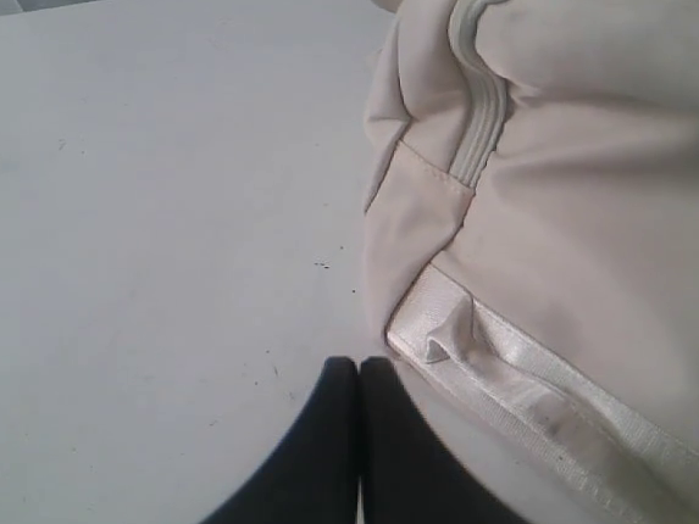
<question>Work out how far point <93, 189> is from the camera's viewpoint. Report lengths in inches.</question>
<answer>It's about 16.6 inches away.</answer>
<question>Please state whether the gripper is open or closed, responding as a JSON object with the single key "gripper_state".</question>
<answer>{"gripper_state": "closed"}</answer>
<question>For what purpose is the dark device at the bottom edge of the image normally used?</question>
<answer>It is normally used for grasping and holding objects.</answer>
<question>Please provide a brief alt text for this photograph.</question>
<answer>Gripper beside pale fabric on white surface</answer>
